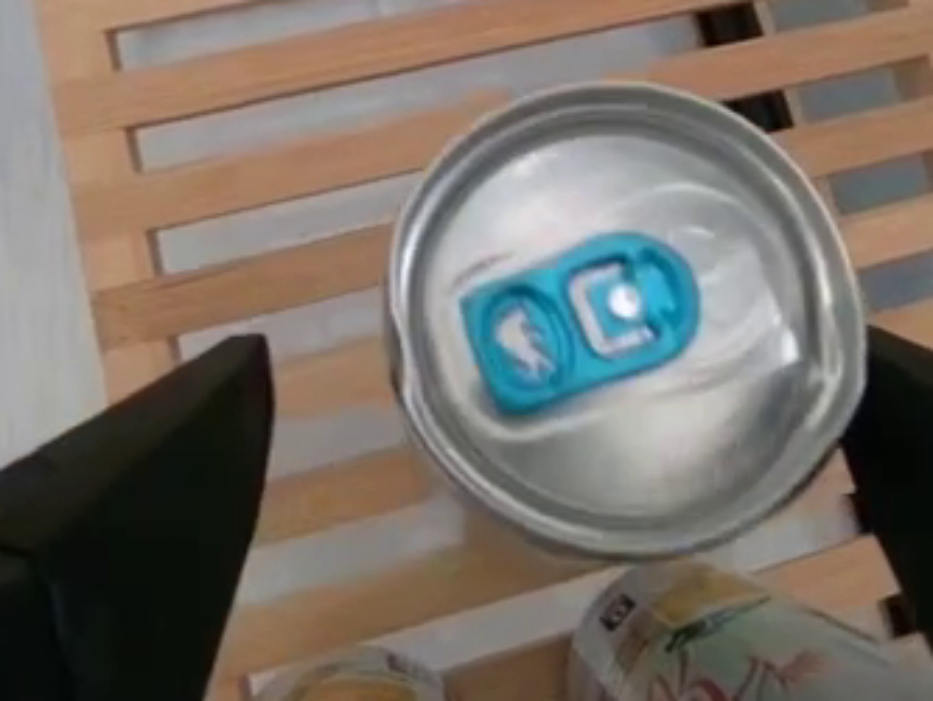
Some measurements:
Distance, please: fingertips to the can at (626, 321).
1.9 centimeters

